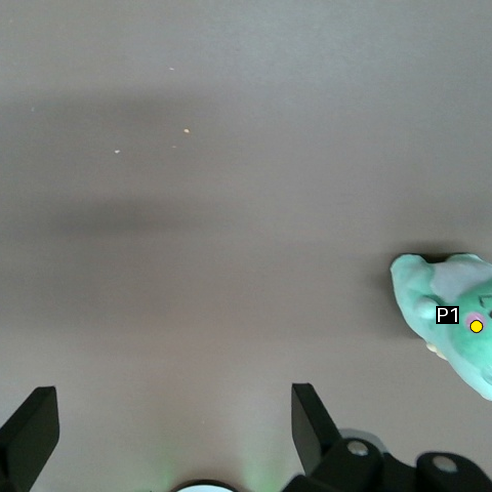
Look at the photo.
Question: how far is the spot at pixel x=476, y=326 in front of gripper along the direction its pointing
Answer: 6.9 inches

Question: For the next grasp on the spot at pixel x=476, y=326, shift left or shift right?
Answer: right

